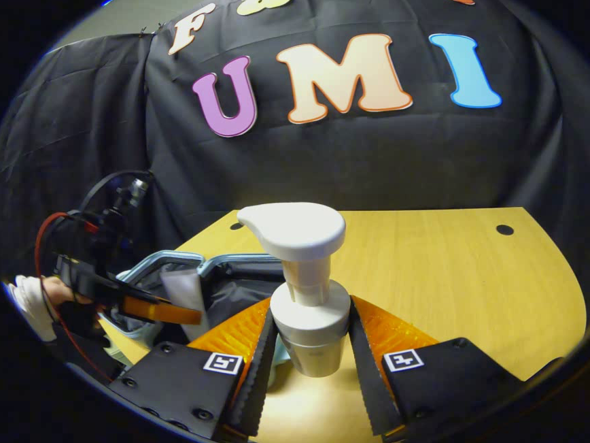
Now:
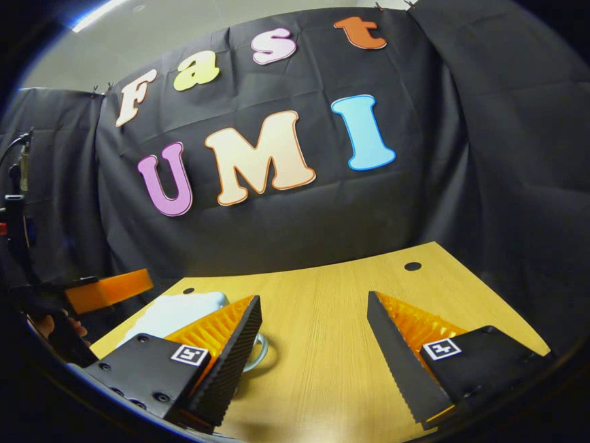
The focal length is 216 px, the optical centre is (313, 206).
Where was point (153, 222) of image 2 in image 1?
[205, 146]
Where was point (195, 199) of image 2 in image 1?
[260, 116]
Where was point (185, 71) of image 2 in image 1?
[250, 0]
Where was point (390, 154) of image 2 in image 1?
[496, 98]
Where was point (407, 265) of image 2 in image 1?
[499, 227]
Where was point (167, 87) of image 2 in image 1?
[229, 13]
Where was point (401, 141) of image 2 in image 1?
[507, 89]
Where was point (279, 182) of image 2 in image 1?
[368, 102]
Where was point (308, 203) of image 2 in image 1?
[400, 133]
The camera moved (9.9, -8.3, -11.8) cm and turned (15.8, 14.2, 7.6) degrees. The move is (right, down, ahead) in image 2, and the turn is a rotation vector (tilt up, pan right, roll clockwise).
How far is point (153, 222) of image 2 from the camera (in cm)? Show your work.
In image 1: (205, 146)
Lens distortion: too large to triangulate
Depth by eye ≈ 78.2 cm
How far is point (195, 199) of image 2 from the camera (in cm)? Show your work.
In image 1: (260, 116)
Lens distortion: too large to triangulate
Depth by eye ≈ 76.8 cm
